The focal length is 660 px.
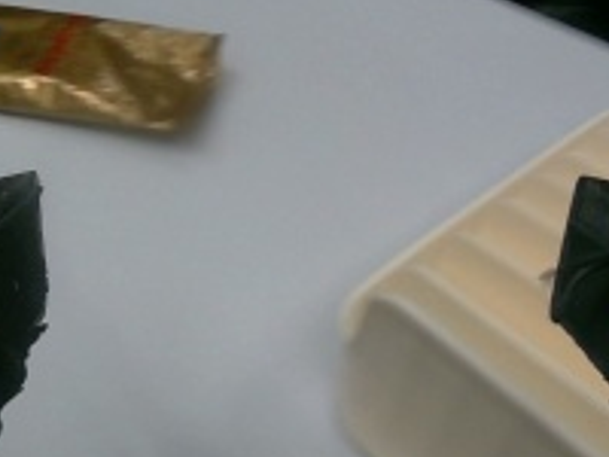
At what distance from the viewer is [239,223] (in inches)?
12.33

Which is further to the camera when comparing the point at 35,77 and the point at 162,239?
the point at 35,77

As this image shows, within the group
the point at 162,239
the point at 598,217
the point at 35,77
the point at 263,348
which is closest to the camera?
the point at 598,217

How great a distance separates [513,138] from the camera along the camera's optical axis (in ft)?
1.296

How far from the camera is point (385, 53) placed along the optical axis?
451 millimetres

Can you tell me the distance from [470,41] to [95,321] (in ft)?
1.121

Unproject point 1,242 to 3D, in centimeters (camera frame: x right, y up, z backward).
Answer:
(-3.7, -0.2, -7.7)

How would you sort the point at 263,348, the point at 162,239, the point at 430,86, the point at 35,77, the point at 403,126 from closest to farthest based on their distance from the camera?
the point at 263,348, the point at 162,239, the point at 35,77, the point at 403,126, the point at 430,86

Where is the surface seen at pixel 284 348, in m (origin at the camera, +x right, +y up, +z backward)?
(-0.009, -0.047, -0.267)

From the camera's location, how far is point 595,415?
191 mm

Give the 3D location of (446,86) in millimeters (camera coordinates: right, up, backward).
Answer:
(89, 91, -430)

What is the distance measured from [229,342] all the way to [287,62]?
22.4cm

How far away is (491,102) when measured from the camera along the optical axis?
42.2 cm

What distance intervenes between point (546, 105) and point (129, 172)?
0.867 ft

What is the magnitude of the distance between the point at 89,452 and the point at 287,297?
10.2cm

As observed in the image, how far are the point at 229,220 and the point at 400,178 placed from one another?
0.097 meters

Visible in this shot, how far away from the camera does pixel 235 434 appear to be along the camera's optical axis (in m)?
0.238

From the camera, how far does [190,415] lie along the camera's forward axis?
24.0 cm

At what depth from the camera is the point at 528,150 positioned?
0.389 metres

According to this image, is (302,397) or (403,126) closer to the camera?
(302,397)

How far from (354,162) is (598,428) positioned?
198 mm

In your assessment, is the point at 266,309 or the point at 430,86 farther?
the point at 430,86

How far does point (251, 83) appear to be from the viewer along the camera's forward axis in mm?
403
